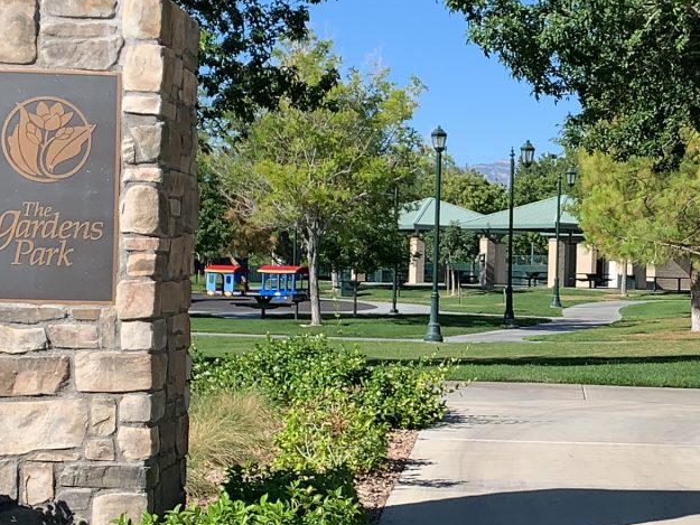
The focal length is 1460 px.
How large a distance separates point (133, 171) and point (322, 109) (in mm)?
27159

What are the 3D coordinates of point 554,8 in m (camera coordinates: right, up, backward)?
(2.60, 3.24, -18.47)

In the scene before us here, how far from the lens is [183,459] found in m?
8.06

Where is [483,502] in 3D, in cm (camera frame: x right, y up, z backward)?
(89, -160, -972)

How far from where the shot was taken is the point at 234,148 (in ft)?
127

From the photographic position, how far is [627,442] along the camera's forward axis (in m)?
12.9

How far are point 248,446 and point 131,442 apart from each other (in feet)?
12.8

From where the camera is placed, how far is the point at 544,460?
11.6 m

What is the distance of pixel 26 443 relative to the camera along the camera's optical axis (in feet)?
23.9

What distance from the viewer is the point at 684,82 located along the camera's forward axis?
62.5ft

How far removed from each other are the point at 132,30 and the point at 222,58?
452 inches

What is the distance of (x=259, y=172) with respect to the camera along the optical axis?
115 feet

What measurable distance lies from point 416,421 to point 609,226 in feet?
67.2

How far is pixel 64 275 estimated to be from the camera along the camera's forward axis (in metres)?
7.23

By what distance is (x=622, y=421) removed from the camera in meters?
14.5

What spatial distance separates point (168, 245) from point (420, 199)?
143ft

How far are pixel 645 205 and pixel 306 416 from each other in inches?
824

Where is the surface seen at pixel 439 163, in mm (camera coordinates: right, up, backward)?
(2105, 2290, -34149)
